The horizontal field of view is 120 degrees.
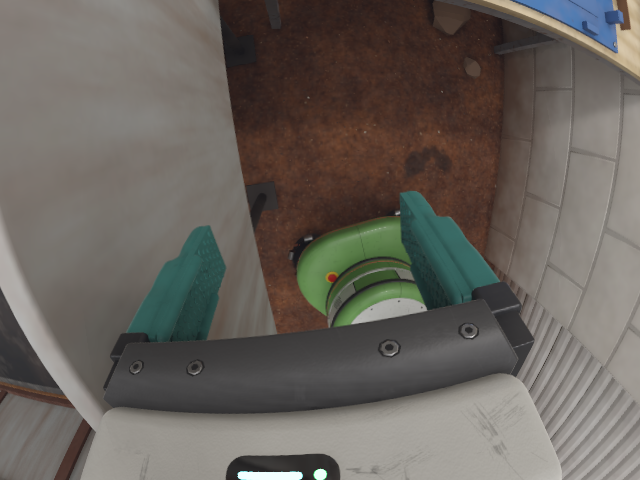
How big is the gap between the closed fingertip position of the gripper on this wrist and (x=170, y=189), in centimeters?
12.8

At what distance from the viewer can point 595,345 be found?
2.274ft

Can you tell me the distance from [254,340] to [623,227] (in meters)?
1.084

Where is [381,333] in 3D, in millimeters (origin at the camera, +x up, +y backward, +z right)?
(-20, -63, 13)

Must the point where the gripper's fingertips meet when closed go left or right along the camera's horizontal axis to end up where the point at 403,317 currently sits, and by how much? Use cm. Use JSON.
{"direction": "right", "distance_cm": 2.5}

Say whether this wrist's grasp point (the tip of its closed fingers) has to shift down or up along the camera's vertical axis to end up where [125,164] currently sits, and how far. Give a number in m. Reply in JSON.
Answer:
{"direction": "up", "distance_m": 0.040}

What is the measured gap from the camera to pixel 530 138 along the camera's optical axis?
1026mm

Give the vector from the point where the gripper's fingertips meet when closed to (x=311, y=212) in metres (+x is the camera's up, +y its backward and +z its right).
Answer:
(0.114, -1.155, -0.030)

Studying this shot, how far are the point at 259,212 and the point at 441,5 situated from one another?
3.713ft

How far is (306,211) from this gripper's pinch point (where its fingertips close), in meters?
1.159

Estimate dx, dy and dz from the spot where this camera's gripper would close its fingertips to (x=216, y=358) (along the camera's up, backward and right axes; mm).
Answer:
(-31, 90, -17)

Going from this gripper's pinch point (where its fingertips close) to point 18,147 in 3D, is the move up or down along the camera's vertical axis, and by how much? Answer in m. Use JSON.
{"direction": "up", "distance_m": 0.030}

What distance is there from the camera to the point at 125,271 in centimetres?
14.2

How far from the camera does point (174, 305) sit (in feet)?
0.324

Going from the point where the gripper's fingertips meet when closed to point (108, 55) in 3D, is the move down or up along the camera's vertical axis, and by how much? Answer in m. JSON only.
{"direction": "up", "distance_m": 0.102}

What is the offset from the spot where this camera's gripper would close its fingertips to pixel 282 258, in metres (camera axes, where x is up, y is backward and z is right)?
(-0.088, -1.226, -0.163)

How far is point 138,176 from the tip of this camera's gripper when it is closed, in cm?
11.3

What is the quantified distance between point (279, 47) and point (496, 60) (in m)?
0.986

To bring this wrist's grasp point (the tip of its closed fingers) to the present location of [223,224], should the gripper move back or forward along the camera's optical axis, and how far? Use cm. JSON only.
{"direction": "forward", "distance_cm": 20.0}

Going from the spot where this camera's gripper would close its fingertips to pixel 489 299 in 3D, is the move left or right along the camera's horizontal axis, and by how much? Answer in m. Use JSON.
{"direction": "right", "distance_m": 0.053}
